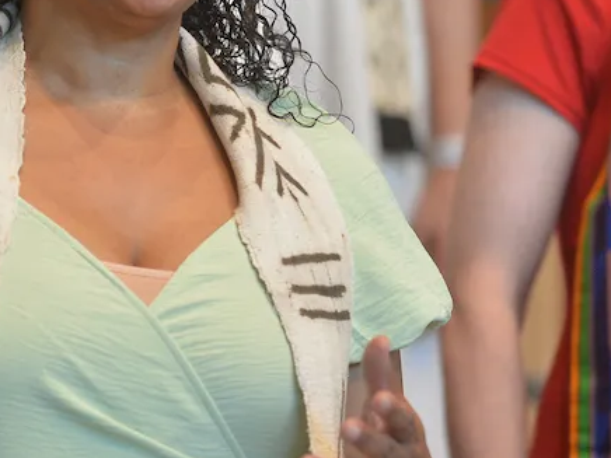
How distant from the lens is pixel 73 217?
4074 millimetres

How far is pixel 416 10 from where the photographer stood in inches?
292

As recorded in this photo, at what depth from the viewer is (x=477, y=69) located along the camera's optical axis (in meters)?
5.74

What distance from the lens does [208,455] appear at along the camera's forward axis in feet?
13.1

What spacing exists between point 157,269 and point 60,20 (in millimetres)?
296

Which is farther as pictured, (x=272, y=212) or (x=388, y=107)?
(x=388, y=107)

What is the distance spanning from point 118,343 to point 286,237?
240 mm

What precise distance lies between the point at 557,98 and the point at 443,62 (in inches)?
67.6

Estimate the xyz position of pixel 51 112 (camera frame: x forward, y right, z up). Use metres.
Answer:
(4.20, -0.22, 0.10)

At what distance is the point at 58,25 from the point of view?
167 inches

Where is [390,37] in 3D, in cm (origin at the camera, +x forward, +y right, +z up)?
(693, 12, 27)

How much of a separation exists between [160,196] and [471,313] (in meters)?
1.48

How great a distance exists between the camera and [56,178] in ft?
13.5

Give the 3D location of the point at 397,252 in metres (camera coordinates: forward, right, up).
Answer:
(4.35, 0.08, -0.02)

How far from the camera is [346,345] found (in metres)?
4.15

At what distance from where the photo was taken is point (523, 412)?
5.58m

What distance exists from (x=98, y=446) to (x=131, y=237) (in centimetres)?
23

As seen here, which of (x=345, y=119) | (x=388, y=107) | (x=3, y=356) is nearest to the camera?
(x=3, y=356)

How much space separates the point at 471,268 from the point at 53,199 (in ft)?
5.23

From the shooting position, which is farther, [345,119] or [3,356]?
[345,119]

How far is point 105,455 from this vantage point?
3.93 metres

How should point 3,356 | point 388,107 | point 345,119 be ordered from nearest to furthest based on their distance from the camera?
point 3,356 → point 345,119 → point 388,107

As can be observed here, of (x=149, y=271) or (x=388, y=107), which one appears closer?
(x=149, y=271)
